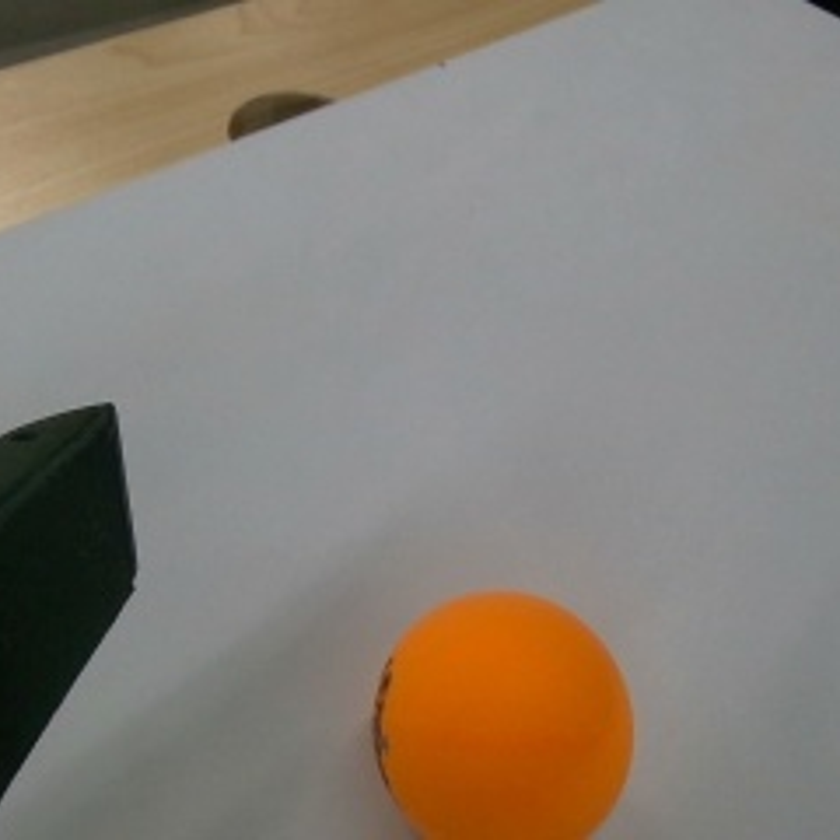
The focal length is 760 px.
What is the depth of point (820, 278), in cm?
23.1
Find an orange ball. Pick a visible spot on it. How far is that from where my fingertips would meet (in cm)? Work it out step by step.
Where the fingertips would meet: at (492, 463), depth ≈ 11.2 cm
Orange ball: at (502, 719), depth ≈ 10.5 cm
Ahead = object depth - fingertip depth = 10.5 - 11.2 = -0.7 cm
Right of the fingertips ≈ 0.1 cm
Down from the fingertips ≈ 3.5 cm
Distance = sqrt(ahead^2 + right^2 + down^2) = sqrt((-0.7)^2 + 0.1^2 + 3.5^2) = 3.6 cm
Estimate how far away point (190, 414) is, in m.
0.17
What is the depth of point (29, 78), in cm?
26.6
